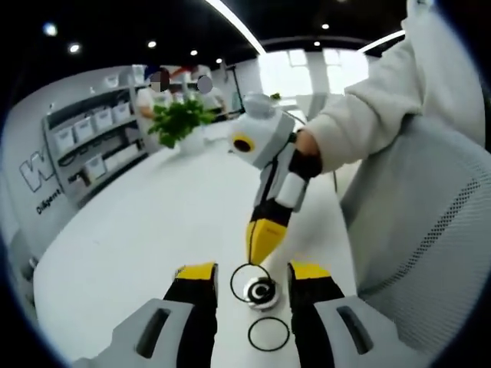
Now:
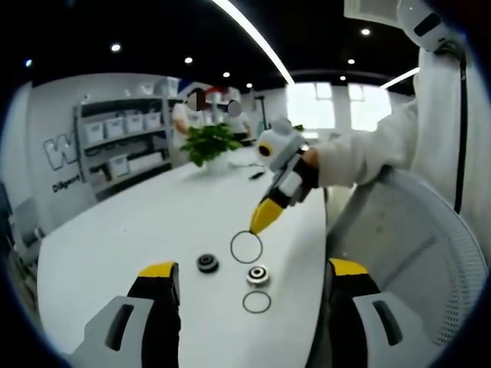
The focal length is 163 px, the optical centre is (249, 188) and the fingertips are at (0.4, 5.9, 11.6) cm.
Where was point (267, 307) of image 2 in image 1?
[284, 341]
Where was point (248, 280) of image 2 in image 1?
[250, 304]
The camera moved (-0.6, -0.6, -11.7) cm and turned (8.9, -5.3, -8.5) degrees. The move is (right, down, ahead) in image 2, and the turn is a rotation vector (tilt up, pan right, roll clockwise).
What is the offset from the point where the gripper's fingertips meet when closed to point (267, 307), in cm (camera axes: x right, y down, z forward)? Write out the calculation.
Same point in image 1: (284, 341)
Lens distortion: too large to triangulate
Depth by eye ≈ 20.0 cm
Right of the camera ≈ 2.7 cm
Down from the camera ≈ 18.2 cm
Offset = (right, down, depth) − fingertips = (2.7, 18.2, 20.0) − (0.4, 5.9, 11.6) = (2.3, 12.3, 8.4) cm
Would closing now pinch that exact spot? no
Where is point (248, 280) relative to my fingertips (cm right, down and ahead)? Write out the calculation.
Same point in image 1: (250, 304)
Lens distortion: too large to triangulate
Depth by eye ≈ 24.0 cm
Right of the camera ≈ -0.1 cm
Down from the camera ≈ 15.3 cm
Offset = (right, down, depth) − fingertips = (-0.1, 15.3, 24.0) − (0.4, 5.9, 11.6) = (-0.5, 9.4, 12.4) cm
Would closing now pinch that exact spot? no
